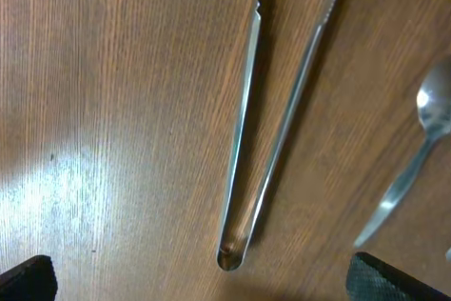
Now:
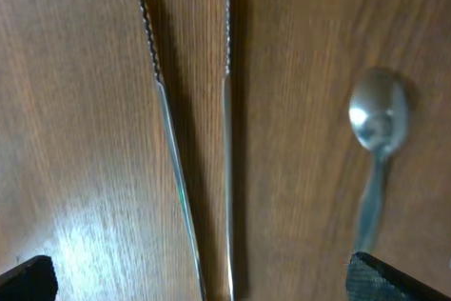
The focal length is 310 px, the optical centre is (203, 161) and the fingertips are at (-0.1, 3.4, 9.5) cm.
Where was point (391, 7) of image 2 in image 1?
out of view
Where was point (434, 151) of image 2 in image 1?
out of view
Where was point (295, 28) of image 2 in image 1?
out of view
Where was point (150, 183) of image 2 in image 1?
[208, 112]
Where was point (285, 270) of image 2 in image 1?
[301, 227]
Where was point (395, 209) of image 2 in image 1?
[420, 192]
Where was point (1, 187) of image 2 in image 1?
[59, 79]
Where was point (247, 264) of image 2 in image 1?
[269, 212]
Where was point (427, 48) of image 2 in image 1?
out of view
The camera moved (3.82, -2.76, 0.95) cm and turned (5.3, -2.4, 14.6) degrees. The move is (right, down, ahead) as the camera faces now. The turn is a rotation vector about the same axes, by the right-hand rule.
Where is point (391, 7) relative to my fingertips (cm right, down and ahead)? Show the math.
Same point in image 1: out of view, so can't triangulate
Estimated depth: about 14.4 cm
Right of the camera: about 8.9 cm
Down from the camera: about -7.3 cm
Offset = (right, down, depth) - fingertips = (8.9, -7.3, 14.4) - (-0.1, 3.4, 9.5) = (9.0, -10.7, 4.9) cm
Between the fingers? no
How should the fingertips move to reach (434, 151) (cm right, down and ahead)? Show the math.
Same point in image 1: out of view, so can't triangulate
Estimated depth: about 17.0 cm
Right of the camera: about 12.9 cm
Down from the camera: about -0.5 cm
Offset = (right, down, depth) - fingertips = (12.9, -0.5, 17.0) - (-0.1, 3.4, 9.5) = (13.0, -3.9, 7.5) cm
Between the fingers? no
